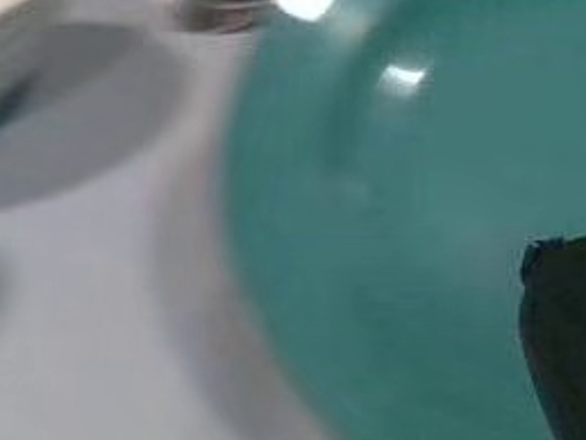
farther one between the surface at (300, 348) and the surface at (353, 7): The surface at (353, 7)
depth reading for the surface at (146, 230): 297 mm
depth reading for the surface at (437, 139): 269 mm
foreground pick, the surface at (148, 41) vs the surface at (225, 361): The surface at (225, 361)
